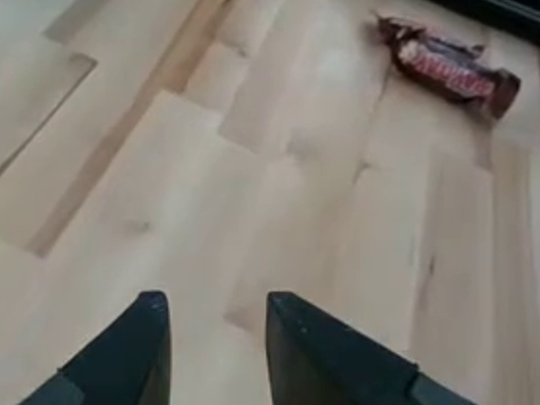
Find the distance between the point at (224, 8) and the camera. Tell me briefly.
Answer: Looks like 19.1 inches.
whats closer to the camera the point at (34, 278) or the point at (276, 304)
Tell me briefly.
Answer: The point at (276, 304) sits closer.
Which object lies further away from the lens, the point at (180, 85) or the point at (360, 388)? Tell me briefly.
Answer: The point at (180, 85).
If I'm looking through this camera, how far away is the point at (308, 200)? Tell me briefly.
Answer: 14.6 inches or so.
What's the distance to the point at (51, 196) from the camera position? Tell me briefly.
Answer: It's about 12.1 inches away.
